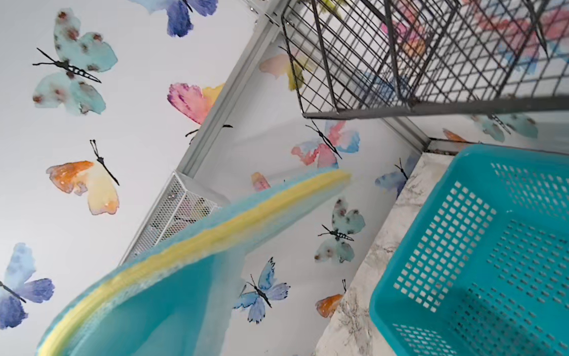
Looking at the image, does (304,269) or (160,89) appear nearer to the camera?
(160,89)

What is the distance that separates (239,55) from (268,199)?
59.6cm

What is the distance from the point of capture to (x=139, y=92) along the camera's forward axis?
0.66 meters

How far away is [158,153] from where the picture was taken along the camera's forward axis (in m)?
0.68

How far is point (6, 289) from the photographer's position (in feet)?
2.15

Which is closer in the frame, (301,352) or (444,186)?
(444,186)

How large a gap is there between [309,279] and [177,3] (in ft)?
1.80

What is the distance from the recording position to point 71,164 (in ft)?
2.16

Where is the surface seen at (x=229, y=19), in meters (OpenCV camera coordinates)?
(-0.088, -0.254, 0.654)

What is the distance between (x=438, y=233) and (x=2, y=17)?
707 millimetres

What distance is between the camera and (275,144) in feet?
2.34

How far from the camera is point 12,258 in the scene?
65.6 cm

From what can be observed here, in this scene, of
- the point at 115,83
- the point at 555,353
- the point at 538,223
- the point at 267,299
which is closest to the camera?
the point at 555,353

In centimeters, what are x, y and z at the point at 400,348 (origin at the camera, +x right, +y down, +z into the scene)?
(13.4, 18.5, 36.1)

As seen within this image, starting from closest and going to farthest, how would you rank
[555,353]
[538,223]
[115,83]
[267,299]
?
[555,353], [538,223], [115,83], [267,299]

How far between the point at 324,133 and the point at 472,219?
0.36 metres

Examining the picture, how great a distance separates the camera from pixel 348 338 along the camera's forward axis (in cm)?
61.1

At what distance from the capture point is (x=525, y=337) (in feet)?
1.09

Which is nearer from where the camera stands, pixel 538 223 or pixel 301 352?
pixel 538 223

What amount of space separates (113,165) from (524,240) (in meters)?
0.67

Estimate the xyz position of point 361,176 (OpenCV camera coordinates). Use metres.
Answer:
(0.178, -0.002, 0.755)

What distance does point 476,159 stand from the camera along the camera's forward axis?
0.41m

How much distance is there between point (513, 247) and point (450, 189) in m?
0.11
